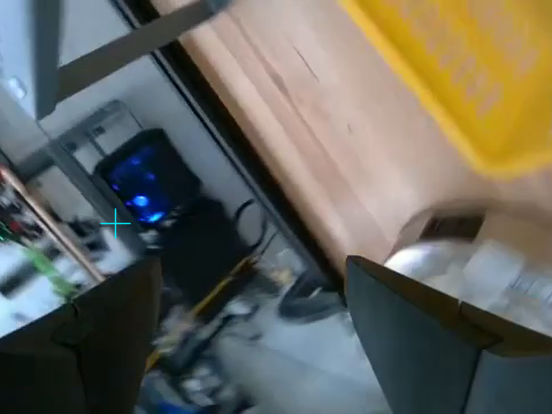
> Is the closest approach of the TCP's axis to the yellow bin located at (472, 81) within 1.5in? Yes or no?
no
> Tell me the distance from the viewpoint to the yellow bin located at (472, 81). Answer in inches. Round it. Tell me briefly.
Close to 5in.
